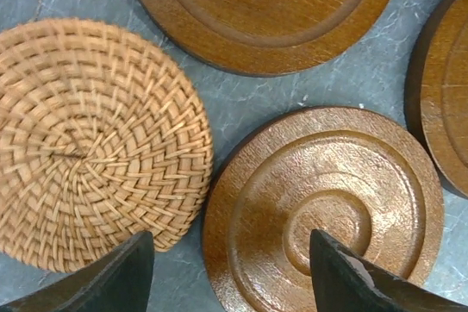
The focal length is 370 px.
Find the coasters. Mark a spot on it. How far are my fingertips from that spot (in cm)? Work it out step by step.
Where the fingertips would meet: pixel (230, 238), depth ~ 14.9 cm
Coasters: pixel (296, 200), depth ~ 15.8 cm
Ahead = object depth - fingertip depth = 15.8 - 14.9 = 0.9 cm
Right of the fingertips ~ 2.8 cm
Down from the fingertips ~ -1.5 cm
Total distance = sqrt(ahead**2 + right**2 + down**2) = sqrt(0.9**2 + 2.8**2 + (-1.5)**2) = 3.3 cm
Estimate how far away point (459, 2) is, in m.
0.150
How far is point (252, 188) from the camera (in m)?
0.153
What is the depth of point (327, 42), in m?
0.143
